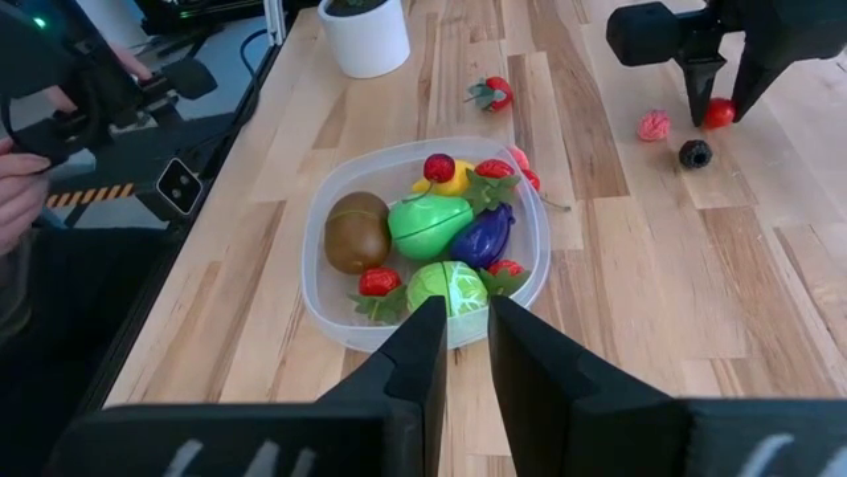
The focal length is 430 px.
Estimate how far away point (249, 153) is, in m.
0.473
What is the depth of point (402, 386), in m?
0.063
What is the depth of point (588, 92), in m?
0.435
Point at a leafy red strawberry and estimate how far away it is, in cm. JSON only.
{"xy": [492, 94], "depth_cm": 42.5}
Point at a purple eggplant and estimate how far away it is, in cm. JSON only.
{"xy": [478, 247], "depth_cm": 28.3}
